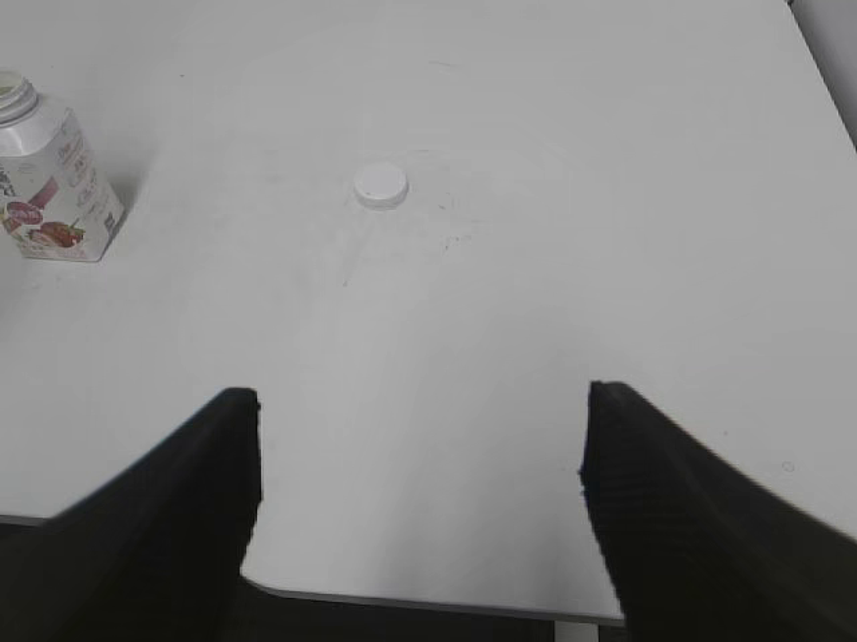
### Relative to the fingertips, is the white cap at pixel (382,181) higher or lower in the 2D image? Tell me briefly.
The white cap at pixel (382,181) is higher in the 2D image.

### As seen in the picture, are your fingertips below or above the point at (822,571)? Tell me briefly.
In the picture, the fingertips are above the point at (822,571).

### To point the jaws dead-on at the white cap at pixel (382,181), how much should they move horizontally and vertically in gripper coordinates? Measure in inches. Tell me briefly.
Shift 1 inch to the left and 2 inches down.

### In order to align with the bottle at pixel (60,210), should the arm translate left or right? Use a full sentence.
With the gripper as reference, the bottle at pixel (60,210) sits to the left.

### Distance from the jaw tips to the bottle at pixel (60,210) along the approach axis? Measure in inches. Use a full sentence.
Ignoring sideways offset, the bottle at pixel (60,210) is ahead of the fingertips along the approach axis by 12 inches.

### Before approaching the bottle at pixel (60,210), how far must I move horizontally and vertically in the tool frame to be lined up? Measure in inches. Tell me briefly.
Move the gripper 9 inches left and 2 inches down.

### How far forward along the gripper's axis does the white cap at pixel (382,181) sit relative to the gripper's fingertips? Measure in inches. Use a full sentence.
Depth-wise, along the approach, the white cap at pixel (382,181) lies in front of the fingers by 15 inches.

